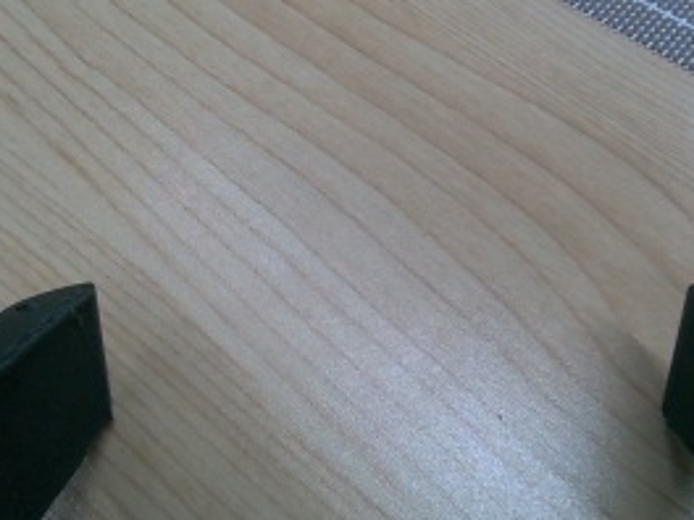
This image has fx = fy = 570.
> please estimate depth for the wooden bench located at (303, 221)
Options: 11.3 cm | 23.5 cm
11.3 cm
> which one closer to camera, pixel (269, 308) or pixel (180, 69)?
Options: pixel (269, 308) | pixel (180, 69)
pixel (269, 308)
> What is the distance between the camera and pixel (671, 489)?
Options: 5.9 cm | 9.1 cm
9.1 cm
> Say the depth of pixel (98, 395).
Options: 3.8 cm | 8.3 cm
8.3 cm
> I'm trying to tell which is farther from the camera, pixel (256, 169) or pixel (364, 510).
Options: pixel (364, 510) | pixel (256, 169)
pixel (256, 169)
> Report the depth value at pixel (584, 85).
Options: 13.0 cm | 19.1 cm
13.0 cm
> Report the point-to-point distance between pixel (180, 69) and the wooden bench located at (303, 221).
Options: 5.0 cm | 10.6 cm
5.0 cm
